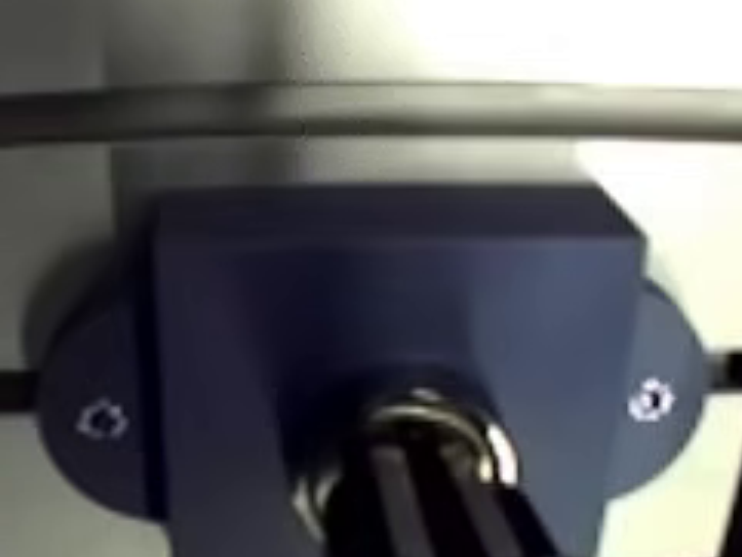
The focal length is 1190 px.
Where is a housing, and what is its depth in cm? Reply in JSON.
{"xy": [395, 293], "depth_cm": 17.5}
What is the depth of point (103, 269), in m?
0.198
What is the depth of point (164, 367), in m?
0.179
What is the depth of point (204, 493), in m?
0.190
